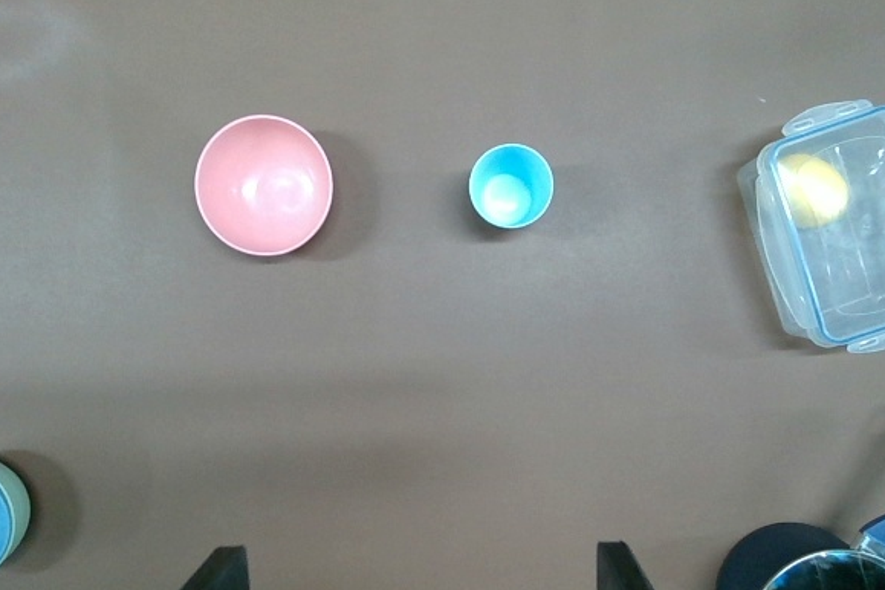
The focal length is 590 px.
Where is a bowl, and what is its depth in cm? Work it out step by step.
Pixel: (265, 184)
Endpoints: (263, 115), (263, 254)
Span in the image = 254 − 115 = 139 px
True span ≈ 13.6 cm
Distance = focal length × true span / span in the image = 590 × 13.6 / 139 = 57.7 cm
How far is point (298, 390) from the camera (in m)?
0.637
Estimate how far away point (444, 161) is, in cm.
61.9
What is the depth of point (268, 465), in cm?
64.4
